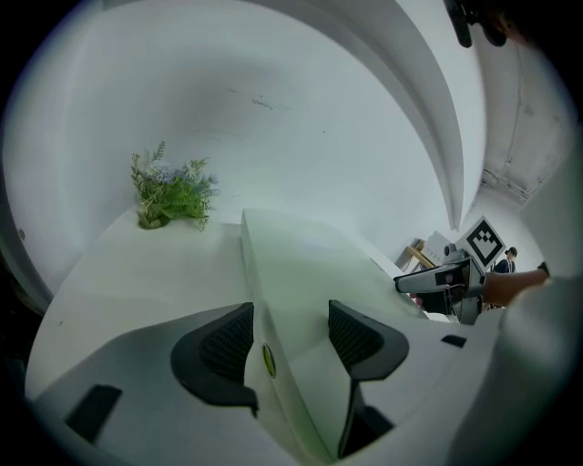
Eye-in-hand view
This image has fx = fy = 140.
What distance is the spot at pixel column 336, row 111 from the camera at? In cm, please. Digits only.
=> 29.6
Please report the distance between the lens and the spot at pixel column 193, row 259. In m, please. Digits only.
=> 0.184
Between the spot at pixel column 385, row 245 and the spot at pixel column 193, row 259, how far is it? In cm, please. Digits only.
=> 102.0
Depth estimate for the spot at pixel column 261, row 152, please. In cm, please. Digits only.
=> 30.2
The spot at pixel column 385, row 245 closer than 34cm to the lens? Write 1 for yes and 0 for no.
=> 0
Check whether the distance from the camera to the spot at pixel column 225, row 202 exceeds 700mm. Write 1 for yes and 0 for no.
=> 0
